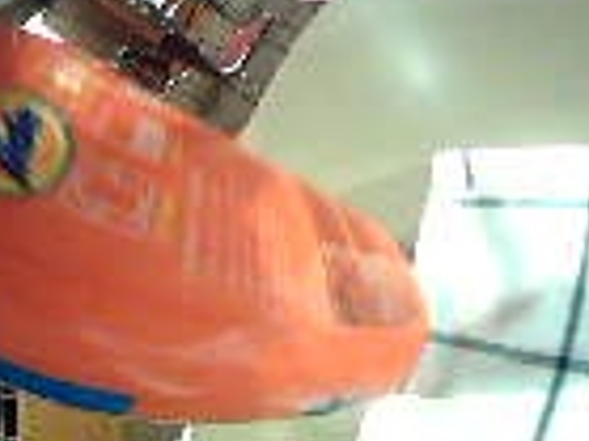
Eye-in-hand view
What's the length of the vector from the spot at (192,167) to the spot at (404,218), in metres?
0.102
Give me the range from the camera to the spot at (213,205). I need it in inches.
2.7
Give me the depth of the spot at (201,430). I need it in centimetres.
19.9
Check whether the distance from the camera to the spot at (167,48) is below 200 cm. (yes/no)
yes
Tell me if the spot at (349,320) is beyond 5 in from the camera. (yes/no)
no
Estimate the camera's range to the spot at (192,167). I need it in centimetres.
7.3
